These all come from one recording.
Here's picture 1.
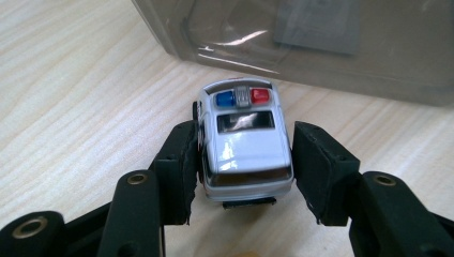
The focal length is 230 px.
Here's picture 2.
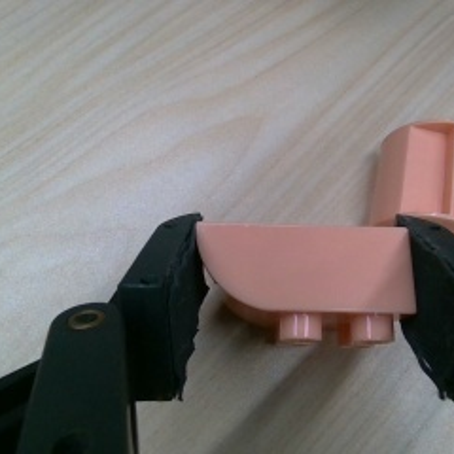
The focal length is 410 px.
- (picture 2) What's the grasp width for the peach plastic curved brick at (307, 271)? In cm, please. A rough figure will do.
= 2
